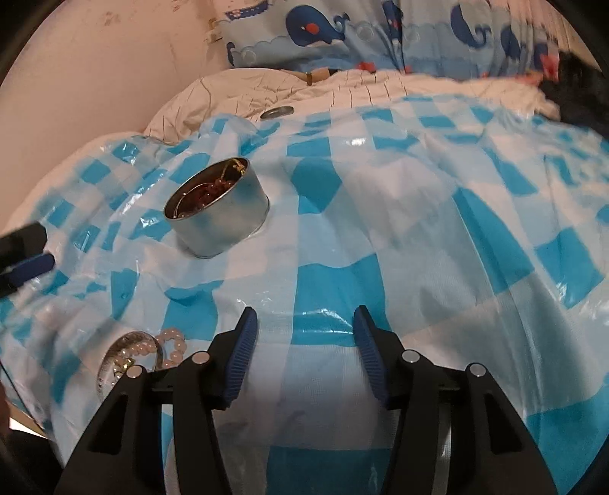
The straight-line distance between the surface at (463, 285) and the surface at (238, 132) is 0.380m.
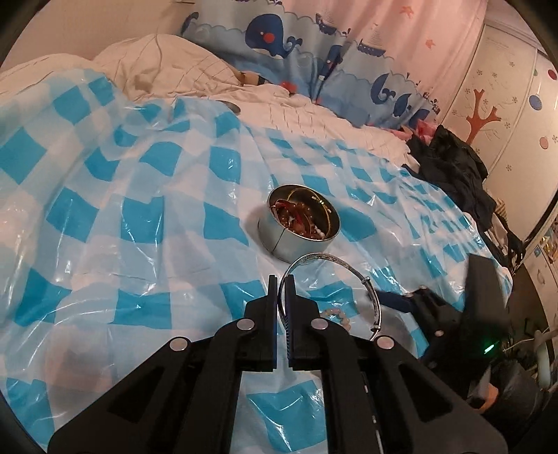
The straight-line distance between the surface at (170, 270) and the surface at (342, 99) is 1.121m.
